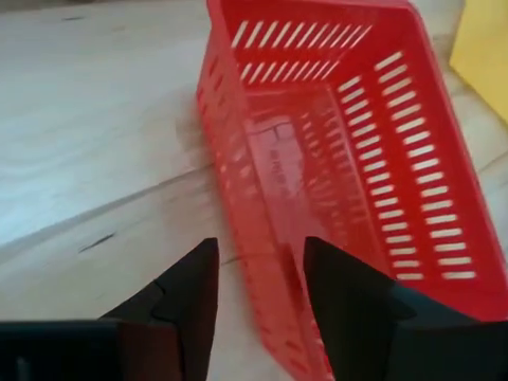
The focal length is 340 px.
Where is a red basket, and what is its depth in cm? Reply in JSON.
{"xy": [345, 169], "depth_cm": 19.5}
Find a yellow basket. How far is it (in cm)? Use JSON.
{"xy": [507, 58], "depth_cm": 23.9}
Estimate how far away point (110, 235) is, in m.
0.139
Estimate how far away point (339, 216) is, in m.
0.187
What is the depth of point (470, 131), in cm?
26.7
